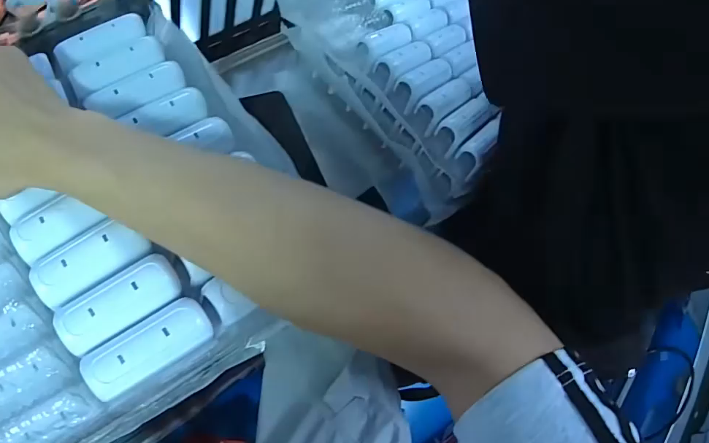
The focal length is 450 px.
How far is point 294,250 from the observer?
20.6 cm

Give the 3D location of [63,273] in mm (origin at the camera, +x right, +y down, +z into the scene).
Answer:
(-157, 31, 208)

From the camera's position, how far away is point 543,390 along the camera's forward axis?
191mm

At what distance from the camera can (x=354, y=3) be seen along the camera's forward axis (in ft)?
1.622

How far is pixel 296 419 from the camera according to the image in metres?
0.551

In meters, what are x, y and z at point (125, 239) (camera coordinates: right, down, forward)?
(-0.127, 0.012, 0.229)

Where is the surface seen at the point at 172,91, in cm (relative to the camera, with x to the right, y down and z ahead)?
(-12.4, -9.0, 28.1)

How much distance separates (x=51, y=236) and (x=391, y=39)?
1.316 ft

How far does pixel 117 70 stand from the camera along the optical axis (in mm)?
272

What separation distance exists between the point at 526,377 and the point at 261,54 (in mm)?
480

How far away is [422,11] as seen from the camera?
53.1cm

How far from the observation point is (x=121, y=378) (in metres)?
0.198

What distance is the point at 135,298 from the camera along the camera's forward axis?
8.53 inches

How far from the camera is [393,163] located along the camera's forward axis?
52.5 centimetres
